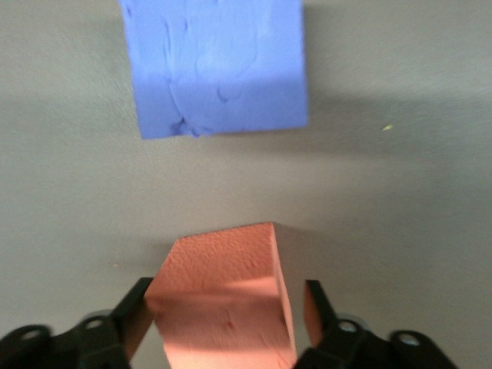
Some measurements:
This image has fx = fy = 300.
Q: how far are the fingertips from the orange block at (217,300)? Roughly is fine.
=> Estimated at 4 cm.
